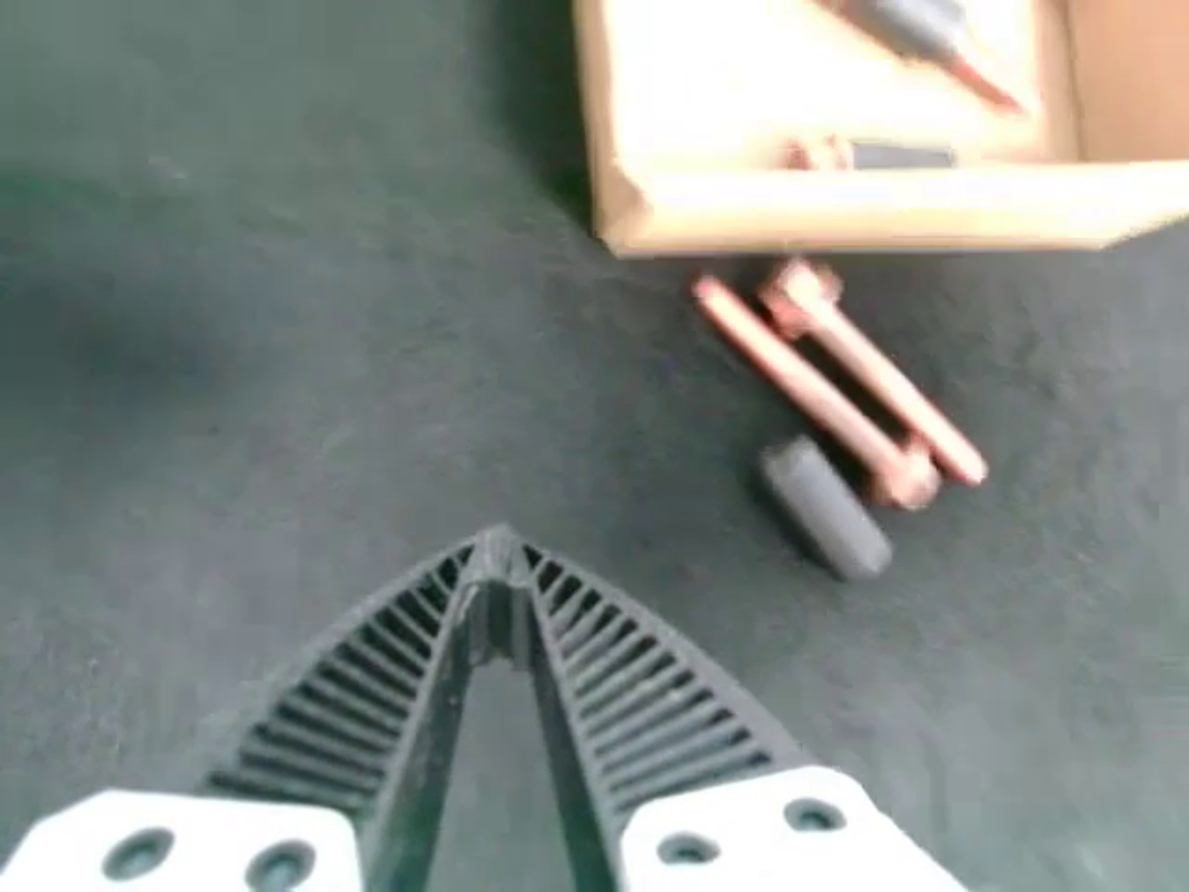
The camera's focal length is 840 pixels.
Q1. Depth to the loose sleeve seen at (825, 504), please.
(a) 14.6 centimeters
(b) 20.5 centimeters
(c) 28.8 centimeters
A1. (b)

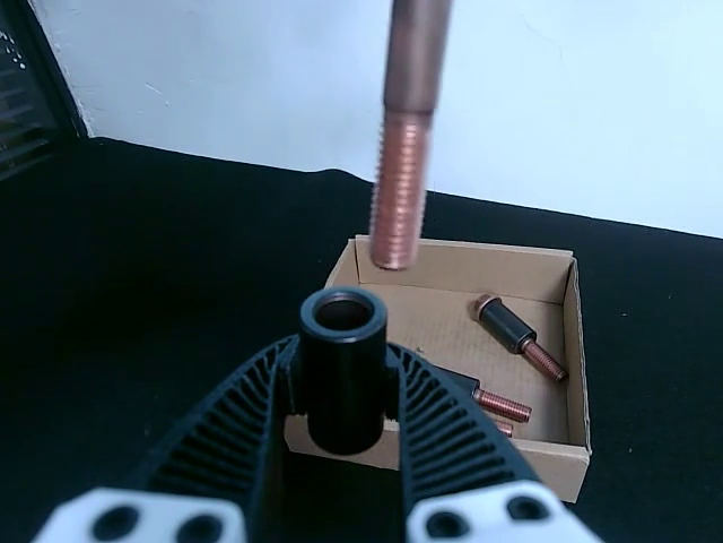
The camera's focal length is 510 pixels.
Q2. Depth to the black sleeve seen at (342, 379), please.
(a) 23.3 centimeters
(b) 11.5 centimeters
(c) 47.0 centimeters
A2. (b)

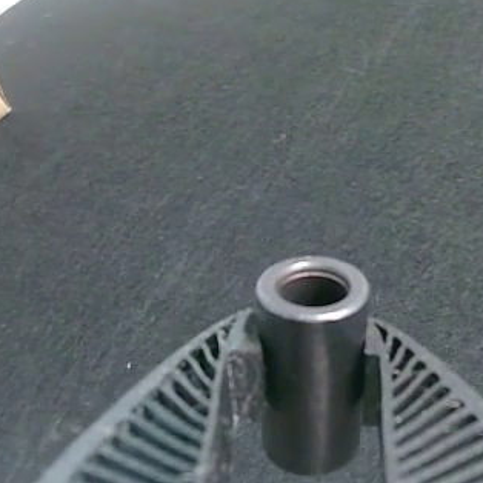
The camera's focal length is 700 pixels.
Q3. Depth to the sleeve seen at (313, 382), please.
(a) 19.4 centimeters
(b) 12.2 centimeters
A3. (b)

